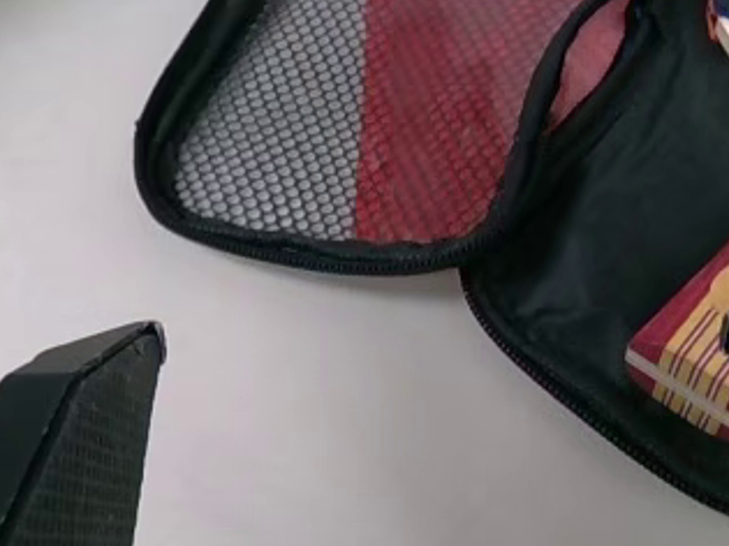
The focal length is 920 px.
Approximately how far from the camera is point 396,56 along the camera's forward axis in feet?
0.897

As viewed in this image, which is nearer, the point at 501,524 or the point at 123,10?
the point at 501,524

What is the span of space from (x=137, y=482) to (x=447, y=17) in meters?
0.214

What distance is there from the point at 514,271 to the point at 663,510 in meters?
0.066

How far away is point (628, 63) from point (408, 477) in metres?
0.127

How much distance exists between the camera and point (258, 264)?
0.254m

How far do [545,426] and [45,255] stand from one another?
154 mm

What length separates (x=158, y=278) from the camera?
0.258 metres

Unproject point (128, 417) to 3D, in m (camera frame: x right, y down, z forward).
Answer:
(-0.024, 0.015, 0.093)

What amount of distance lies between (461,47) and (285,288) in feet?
0.296

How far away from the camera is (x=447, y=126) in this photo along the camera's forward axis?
0.847ft

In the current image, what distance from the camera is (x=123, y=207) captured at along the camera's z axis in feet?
0.898

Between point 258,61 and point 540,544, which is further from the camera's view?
point 258,61

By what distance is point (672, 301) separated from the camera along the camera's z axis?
19.6 cm

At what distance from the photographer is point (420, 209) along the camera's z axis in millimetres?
245

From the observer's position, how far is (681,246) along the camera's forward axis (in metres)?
0.220

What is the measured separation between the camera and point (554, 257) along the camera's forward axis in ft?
0.746

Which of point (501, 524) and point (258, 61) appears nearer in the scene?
point (501, 524)

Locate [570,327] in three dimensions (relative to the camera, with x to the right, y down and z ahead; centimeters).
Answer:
(4.9, 1.3, 21.8)

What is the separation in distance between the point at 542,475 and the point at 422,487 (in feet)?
0.090

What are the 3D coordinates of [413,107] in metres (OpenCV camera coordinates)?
(0.014, -0.048, 0.264)
